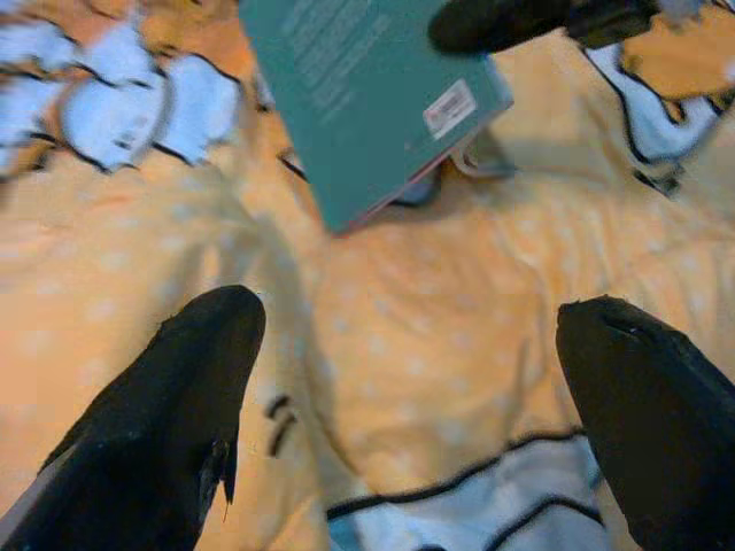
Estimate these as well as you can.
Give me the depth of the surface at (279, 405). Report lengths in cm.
21.3 cm.
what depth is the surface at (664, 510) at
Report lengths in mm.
67 mm.
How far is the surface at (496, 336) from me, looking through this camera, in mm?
271 mm.
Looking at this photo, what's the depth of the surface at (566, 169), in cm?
33.1 cm.
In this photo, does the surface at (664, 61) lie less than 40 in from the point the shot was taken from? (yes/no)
Yes.
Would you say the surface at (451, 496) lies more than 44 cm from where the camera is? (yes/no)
No.
